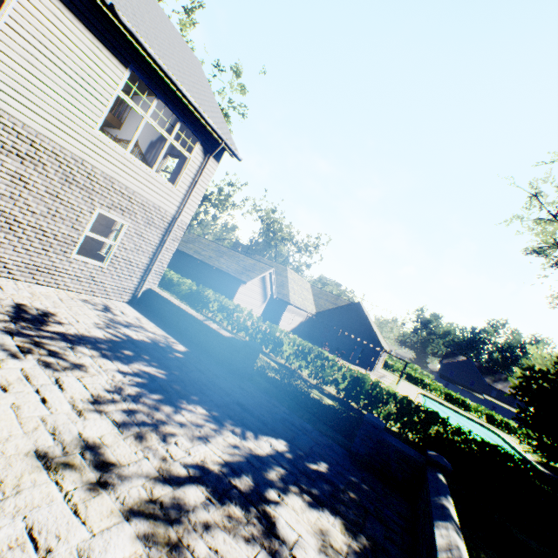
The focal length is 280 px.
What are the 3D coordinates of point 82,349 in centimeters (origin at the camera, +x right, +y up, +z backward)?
(-375, -134, -532)

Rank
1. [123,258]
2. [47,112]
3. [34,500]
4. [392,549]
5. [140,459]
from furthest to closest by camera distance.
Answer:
[123,258] > [47,112] > [392,549] > [140,459] > [34,500]

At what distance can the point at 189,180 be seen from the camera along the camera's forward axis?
33.1 feet

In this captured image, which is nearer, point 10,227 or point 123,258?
point 10,227

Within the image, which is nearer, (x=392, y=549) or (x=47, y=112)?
(x=392, y=549)

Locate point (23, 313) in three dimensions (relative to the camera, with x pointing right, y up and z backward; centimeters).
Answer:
(-512, -69, -558)

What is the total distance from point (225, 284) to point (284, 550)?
21.6 metres

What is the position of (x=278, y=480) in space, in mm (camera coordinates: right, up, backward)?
(-7, -3077, -4254)

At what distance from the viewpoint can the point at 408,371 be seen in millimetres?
50594

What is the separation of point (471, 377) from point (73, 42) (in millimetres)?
94795

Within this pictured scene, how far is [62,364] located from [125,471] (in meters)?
2.42

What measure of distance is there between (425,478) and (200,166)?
10932 mm

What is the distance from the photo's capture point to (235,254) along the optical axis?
27.3 m

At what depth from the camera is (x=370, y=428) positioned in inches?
243

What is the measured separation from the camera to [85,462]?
3.02m

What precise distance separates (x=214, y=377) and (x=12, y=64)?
26.4 feet

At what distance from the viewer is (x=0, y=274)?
6805 mm

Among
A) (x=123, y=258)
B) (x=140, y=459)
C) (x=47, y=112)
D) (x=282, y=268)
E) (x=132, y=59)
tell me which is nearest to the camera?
(x=140, y=459)

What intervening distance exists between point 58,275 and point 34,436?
6.21 meters

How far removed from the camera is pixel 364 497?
194 inches

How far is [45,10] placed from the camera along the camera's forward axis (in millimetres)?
5867

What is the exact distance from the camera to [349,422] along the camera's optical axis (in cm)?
1122

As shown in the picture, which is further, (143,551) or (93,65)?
(93,65)
